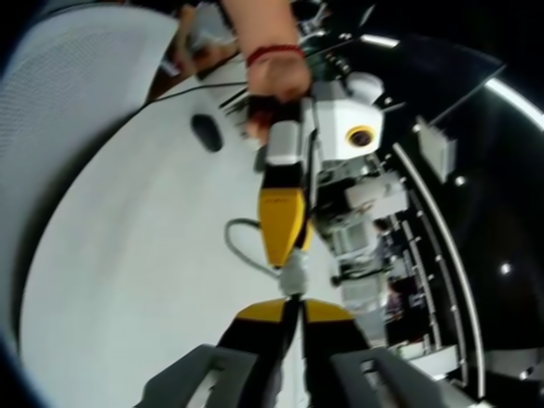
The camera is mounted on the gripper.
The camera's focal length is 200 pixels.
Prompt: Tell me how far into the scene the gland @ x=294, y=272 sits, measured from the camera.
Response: 4.6 in

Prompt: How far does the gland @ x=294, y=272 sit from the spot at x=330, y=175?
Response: 181.7 in

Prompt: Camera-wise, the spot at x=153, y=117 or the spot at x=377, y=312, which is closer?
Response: the spot at x=153, y=117

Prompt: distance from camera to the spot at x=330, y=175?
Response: 176.6 in

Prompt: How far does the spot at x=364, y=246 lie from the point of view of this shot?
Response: 101.1 in

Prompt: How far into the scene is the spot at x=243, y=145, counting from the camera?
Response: 23.6 in

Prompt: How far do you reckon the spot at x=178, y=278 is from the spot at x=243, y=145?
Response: 17.3 in

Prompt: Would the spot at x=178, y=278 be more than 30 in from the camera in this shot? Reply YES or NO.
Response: NO

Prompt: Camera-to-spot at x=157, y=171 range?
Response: 11.8 in

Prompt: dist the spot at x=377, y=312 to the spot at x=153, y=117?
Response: 52.5 in

